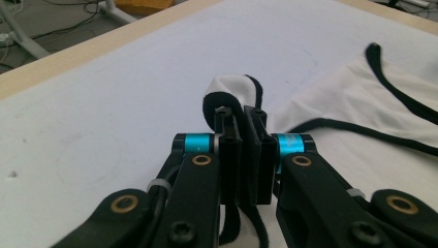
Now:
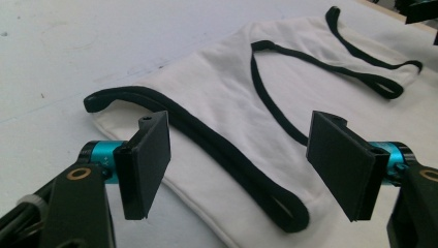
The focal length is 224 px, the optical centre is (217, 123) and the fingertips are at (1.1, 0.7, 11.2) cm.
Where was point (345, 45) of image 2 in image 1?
[401, 100]
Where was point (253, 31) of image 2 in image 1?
[298, 109]
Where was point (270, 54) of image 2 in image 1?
[323, 133]
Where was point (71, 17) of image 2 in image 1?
[84, 122]
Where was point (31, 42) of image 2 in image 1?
[47, 181]
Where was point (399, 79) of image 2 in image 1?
out of view
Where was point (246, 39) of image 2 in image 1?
[294, 121]
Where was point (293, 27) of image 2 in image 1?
[339, 88]
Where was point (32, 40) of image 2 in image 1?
[47, 177]
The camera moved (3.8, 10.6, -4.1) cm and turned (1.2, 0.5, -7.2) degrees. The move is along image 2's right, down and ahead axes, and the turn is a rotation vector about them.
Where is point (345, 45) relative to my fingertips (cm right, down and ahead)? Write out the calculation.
Same point in image 1: (401, 100)
Lens distortion: small
Without the rotation = (401, 100) rotated by (-1.2, -0.5, 7.2) degrees = (399, 128)
Disparity in y = 128 − 45 = 83 px
Pixels from centre = 128 − 123 = 5 px
Depth = (focal length × move down − pixels from centre × move ahead) ÷ disparity = (224 × 10.6 − 5 × (-4.1)) ÷ 83 = (2374.4 − (-20.5)) ÷ 83 = 2394.9 ÷ 83 = 28.9 cm
Right of the camera = (x − centre x) × depth ÷ focal length = (345 − 217) × 28.9 ÷ 224 = 16.5 cm
Down from the camera = (y − centre y) × depth ÷ focal length = (45 − 123) × 28.9 ÷ 224 = -10.1 cm
From the fingertips = (right, down, depth) − fingertips = (16.5, -10.1, 28.9) − (1.1, 0.7, 11.2) = (15.4, -10.8, 17.7) cm
Between the fingers? no
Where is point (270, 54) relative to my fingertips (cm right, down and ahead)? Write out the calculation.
Same point in image 1: (323, 133)
Lens distortion: small
Without the rotation = (323, 133) rotated by (-1.2, -0.5, 7.2) degrees = (318, 151)
Disparity in y = 151 − 54 = 97 px
Pixels from centre = 151 − 123 = 28 px
Depth = (focal length × move down − pixels from centre × move ahead) ÷ disparity = (224 × 10.6 − 28 × (-4.1)) ÷ 97 = (2374.4 − (-114.8)) ÷ 97 = 2489.2 ÷ 97 = 25.7 cm
Right of the camera = (x − centre x) × depth ÷ focal length = (270 − 217) × 25.7 ÷ 224 = 6.1 cm
Down from the camera = (y − centre y) × depth ÷ focal length = (54 − 123) × 25.7 ÷ 224 = -7.9 cm
From the fingertips = (right, down, depth) − fingertips = (6.1, -7.9, 25.7) − (1.1, 0.7, 11.2) = (5.0, -8.6, 14.5) cm
Between the fingers? no
